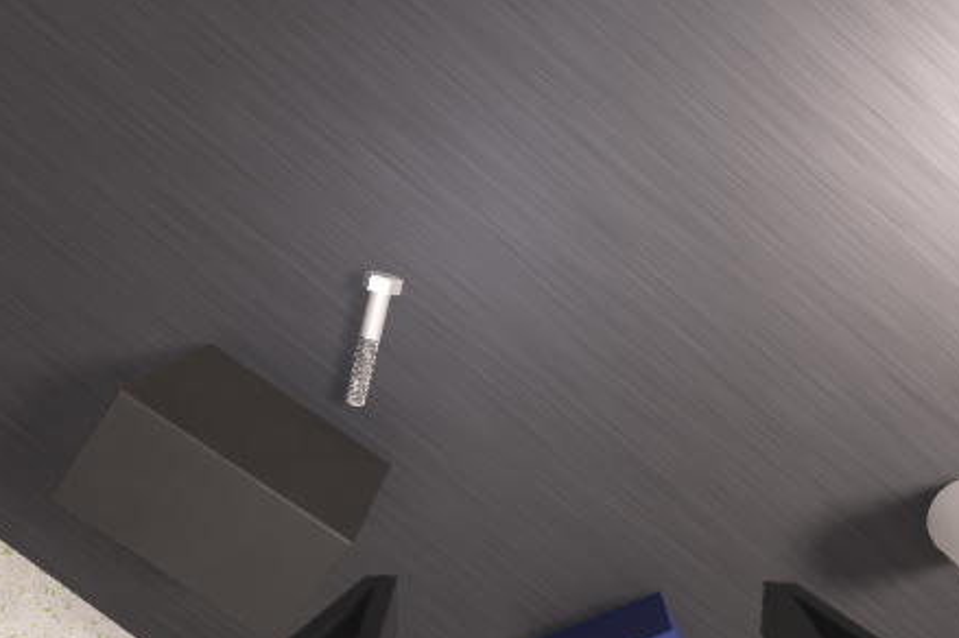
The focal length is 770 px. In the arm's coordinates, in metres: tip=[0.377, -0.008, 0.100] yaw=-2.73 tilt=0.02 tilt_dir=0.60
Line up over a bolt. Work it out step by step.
Bolt: at (370, 333)
Spot straight below the gripper: (547, 323)
Error right in the picture ≈ -0.064 m
Error up in the picture ≈ -0.002 m
Picture right, in the arm's axes = (cos(yaw), sin(yaw)) = (cos(-2.73), sin(-2.73)) = (-0.916, -0.400)
Picture up, in the arm's axes = (-sin(yaw), cos(yaw)) = (0.400, -0.916)
Move = error right × picture right + error up × picture up = -0.064 × (-0.916, -0.400) + (-0.002) × (0.400, -0.916) = (0.058, 0.027) m
New position = tip + move = (0.377, -0.008) + (0.058, 0.027) = (0.435, 0.019) m
Length of the move = √(0.058² + 0.027²) = 0.064 m
Lined up before the move (within 0.02 m)? 0.064 ≥ 0.02, so no
